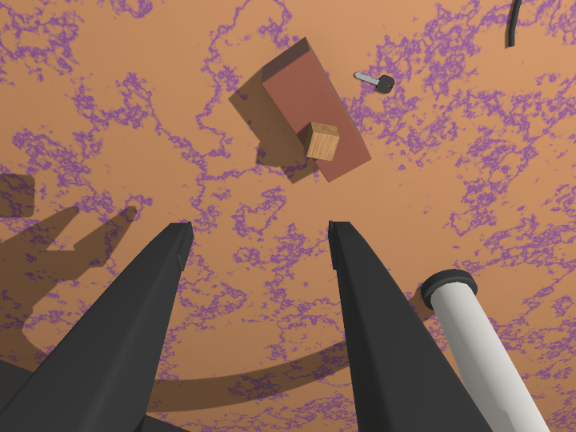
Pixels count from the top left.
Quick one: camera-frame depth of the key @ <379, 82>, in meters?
It's about 0.410 m away.
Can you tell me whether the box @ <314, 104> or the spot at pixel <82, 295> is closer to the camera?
The box @ <314, 104>, it seems.
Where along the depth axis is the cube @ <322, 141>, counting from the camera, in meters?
Roughly 0.356 m.
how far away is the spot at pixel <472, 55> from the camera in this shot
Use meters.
I'd estimate 0.399 m.
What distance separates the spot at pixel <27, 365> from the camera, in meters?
0.732 m or so.
